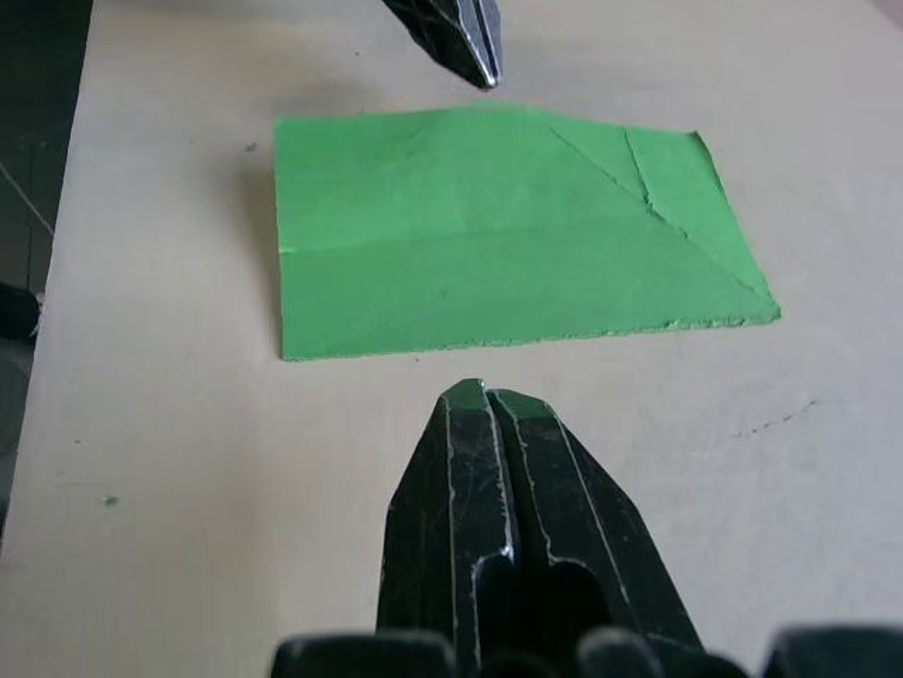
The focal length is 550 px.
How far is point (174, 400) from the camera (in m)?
0.133
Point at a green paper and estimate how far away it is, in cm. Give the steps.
Pixel: (484, 225)
Edge pixels: (280, 241), (730, 208)
Size in pixels = √((730 − 280)² + (241 − 208)²) = 451 px
Physical size ≈ 14.8 cm
Depth = focal length × physical size ÷ size in pixels = 550 × 14.8 ÷ 451 = 18.0 cm
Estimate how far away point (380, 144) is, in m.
0.178
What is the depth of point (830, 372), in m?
0.159
